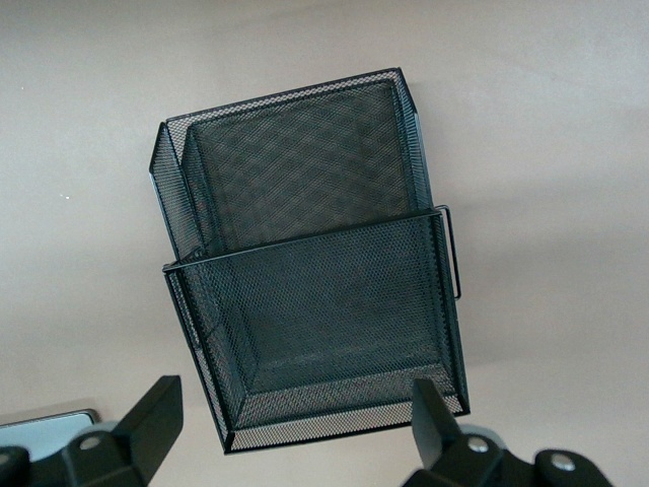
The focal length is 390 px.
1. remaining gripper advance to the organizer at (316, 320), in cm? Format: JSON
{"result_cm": 33.7}
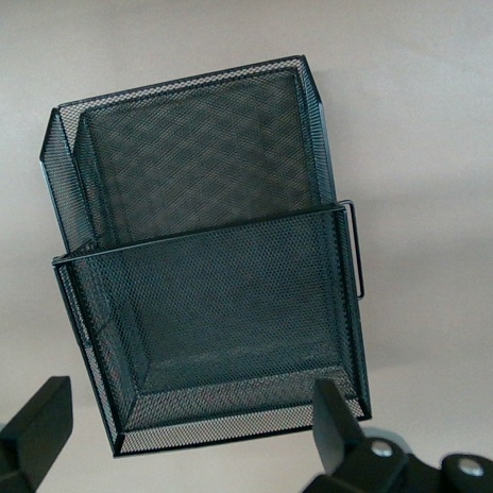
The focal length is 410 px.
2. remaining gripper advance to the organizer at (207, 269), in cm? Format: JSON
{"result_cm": 33.2}
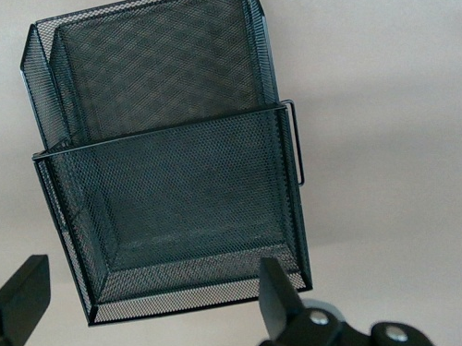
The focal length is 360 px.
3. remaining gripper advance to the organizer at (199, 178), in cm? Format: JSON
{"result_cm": 33.2}
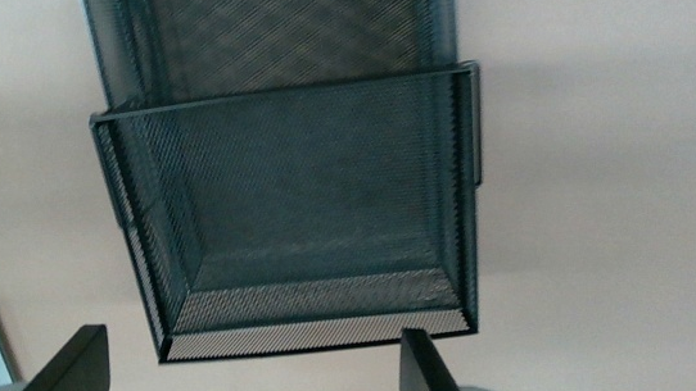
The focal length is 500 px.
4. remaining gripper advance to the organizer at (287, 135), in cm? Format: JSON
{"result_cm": 31.9}
